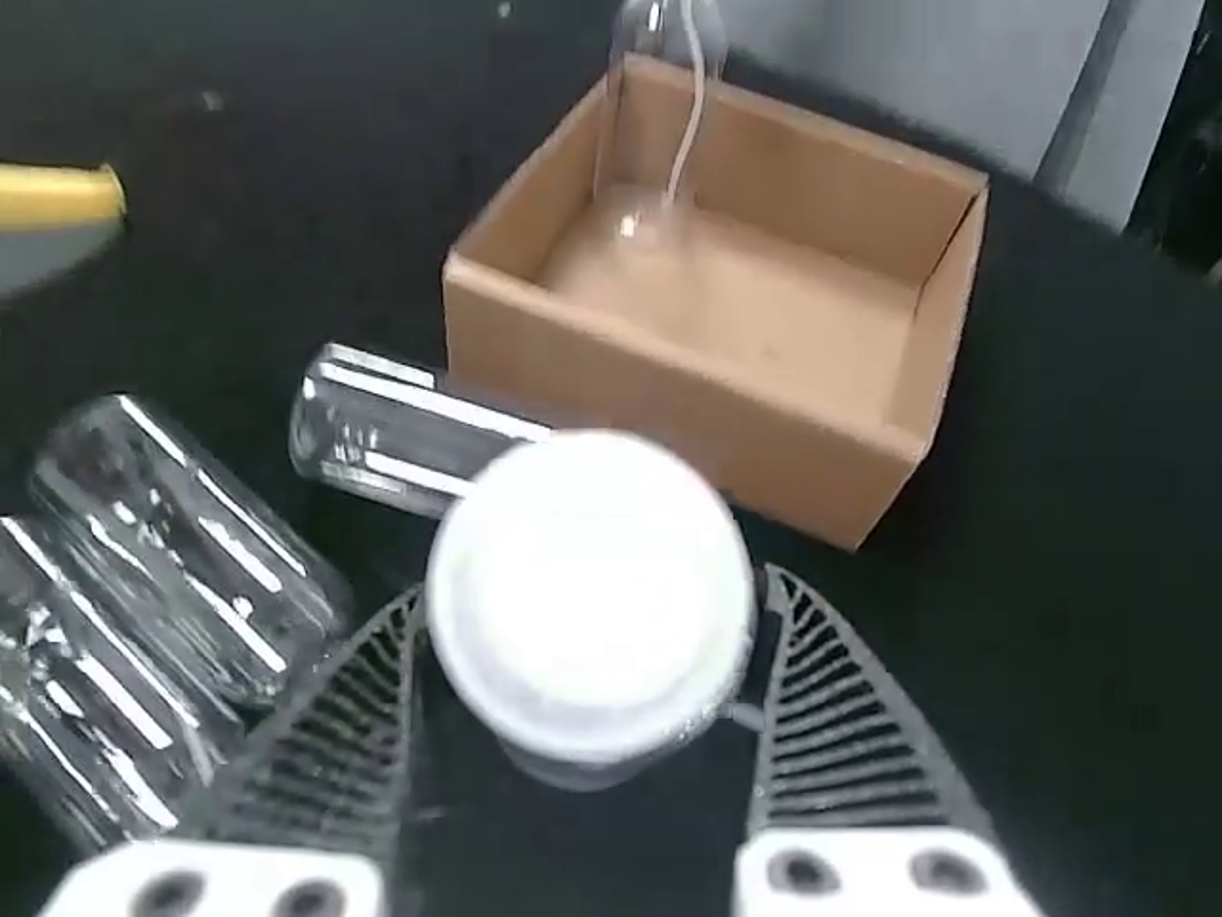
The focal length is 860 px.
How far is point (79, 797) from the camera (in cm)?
21.0
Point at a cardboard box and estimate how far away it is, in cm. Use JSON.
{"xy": [783, 348], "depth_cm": 33.2}
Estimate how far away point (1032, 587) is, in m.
0.282
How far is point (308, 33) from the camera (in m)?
0.410
